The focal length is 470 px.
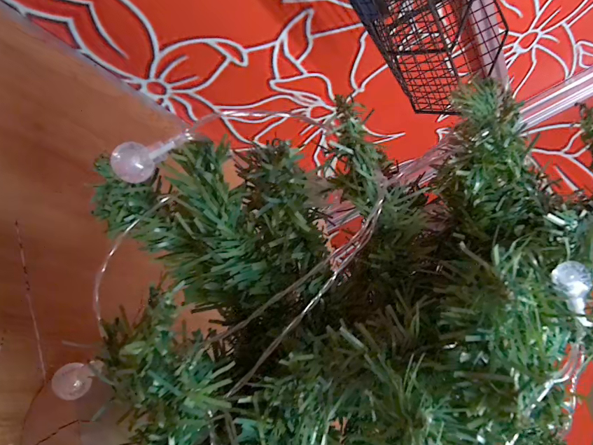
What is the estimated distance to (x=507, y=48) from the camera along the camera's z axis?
2.235 feet

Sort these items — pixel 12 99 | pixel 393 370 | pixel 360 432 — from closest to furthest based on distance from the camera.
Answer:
pixel 393 370 < pixel 360 432 < pixel 12 99

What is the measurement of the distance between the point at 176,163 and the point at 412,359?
139 mm

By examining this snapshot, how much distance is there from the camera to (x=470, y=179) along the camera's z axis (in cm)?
20.7

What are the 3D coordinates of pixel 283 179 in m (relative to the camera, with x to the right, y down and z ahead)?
(-0.004, -0.019, 0.232)

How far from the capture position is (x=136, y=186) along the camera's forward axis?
0.231 metres

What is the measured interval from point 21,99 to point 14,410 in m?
0.232

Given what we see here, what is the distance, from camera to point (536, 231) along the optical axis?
214 mm

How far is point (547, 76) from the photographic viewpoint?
762mm

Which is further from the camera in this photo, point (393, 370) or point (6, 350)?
point (6, 350)

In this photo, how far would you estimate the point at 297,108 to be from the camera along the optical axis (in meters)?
0.697

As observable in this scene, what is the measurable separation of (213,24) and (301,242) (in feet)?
1.277

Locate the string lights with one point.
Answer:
[134, 163]

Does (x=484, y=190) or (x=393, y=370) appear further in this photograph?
(x=484, y=190)

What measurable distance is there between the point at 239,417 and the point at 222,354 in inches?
1.05

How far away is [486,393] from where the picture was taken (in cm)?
16.8

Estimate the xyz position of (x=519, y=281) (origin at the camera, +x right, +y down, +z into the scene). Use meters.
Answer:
(0.095, 0.023, 0.185)

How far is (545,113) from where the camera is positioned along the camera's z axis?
0.812 meters
